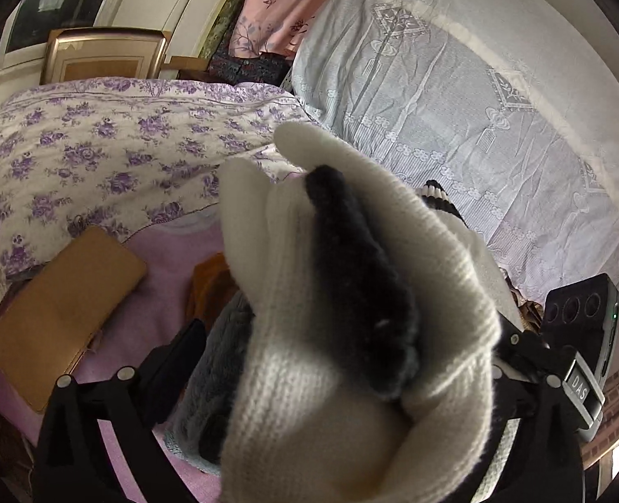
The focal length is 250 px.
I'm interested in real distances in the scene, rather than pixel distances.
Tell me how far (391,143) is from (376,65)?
0.287 meters

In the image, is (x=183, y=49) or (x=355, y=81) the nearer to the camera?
(x=355, y=81)

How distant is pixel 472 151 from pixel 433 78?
0.895 feet

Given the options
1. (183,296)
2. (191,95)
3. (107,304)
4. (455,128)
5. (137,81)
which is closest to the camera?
(107,304)

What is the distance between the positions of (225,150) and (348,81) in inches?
23.70

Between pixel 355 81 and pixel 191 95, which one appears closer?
pixel 191 95

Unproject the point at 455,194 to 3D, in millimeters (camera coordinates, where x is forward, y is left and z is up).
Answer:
(755, -506, 194)

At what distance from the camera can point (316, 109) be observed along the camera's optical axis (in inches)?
34.09

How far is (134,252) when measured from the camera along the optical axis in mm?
205

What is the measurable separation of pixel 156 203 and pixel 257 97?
0.658m

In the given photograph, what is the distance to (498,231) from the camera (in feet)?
2.358

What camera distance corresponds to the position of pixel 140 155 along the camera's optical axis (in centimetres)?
29.4

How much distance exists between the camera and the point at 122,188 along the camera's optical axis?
0.241 meters

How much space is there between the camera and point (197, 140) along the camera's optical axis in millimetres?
403

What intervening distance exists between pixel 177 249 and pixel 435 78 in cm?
86.5

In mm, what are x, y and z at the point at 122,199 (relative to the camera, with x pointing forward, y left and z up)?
(233, 219, 61)

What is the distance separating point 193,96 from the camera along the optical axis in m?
0.521

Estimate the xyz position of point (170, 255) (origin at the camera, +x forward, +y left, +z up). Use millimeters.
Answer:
(226, 138, -4)

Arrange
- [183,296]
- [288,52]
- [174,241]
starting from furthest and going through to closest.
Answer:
[288,52] → [174,241] → [183,296]

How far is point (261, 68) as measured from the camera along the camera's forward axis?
0.987 meters

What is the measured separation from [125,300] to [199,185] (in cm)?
20.4

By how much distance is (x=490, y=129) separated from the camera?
1.969ft

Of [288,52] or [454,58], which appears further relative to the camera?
[288,52]
